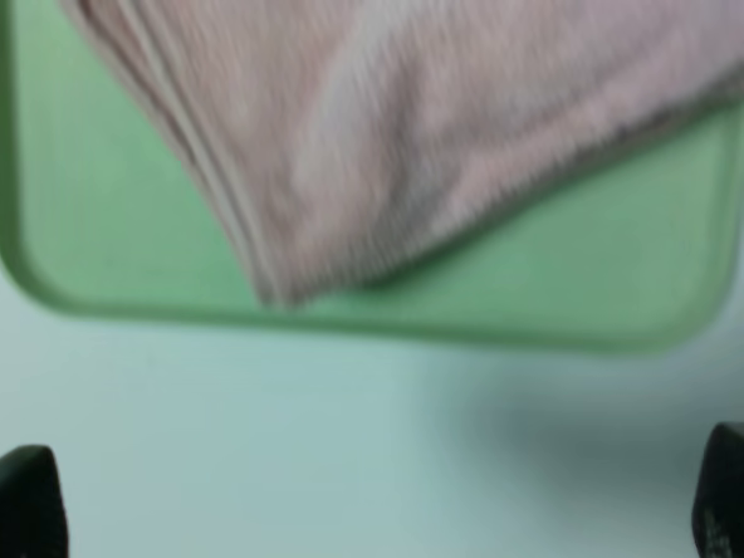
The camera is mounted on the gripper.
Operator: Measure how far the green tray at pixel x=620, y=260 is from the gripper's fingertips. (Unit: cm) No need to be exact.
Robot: 18
